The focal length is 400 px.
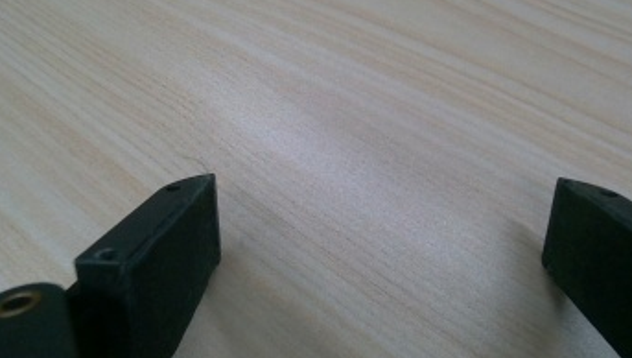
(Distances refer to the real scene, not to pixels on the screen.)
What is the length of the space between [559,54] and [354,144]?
0.079 metres

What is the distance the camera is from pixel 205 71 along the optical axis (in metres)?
0.133

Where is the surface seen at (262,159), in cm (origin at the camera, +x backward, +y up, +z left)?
(-11.7, 0.6, 1.5)

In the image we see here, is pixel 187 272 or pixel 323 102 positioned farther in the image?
pixel 323 102

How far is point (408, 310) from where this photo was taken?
96mm

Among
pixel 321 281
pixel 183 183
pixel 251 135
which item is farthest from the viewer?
pixel 251 135

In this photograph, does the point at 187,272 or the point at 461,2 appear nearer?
the point at 187,272

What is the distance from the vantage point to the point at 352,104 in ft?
0.407

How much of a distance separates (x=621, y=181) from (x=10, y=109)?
0.185 meters

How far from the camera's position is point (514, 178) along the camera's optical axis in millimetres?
110

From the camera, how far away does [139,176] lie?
0.117m

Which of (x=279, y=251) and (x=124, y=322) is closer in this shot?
(x=124, y=322)

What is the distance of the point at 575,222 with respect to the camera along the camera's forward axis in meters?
0.077

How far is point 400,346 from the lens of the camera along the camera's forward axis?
9.3 cm

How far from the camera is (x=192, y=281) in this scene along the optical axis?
0.075m

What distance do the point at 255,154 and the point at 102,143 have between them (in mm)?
46

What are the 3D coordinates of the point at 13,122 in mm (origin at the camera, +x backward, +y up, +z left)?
(-128, 17, 93)

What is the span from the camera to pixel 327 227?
0.350 feet

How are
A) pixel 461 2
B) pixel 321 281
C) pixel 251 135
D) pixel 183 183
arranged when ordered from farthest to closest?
pixel 461 2 → pixel 251 135 → pixel 321 281 → pixel 183 183

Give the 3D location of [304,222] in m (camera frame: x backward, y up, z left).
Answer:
(-0.108, -0.011, 0.003)

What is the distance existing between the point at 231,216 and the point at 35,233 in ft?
0.170

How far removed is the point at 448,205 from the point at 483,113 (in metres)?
0.034
